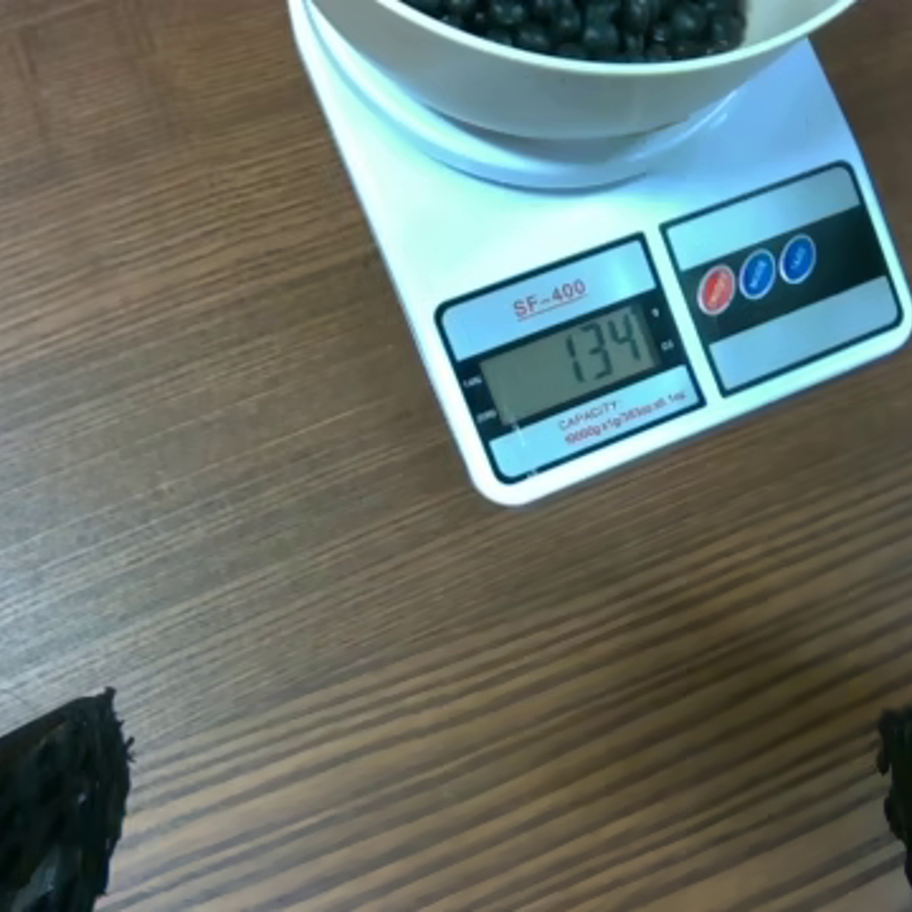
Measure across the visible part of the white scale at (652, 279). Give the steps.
Physical size ~ 15.0 cm
Edge pixels: (386, 261), (829, 86)
Apparent size = sqrt((829 - 386)**2 + (261 - 86)**2) = 476 px
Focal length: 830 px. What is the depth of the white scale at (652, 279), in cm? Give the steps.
Depth = focal length * physical size / apparent size = 830 * 15.0 / 476 = 26.2 cm
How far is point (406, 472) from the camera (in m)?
0.250
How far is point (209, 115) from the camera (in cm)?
25.3
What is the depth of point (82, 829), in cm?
8.6
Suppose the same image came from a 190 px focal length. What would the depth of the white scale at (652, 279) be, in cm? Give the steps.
Depth = focal length * physical size / apparent size = 190 * 15.0 / 476 = 6.0 cm
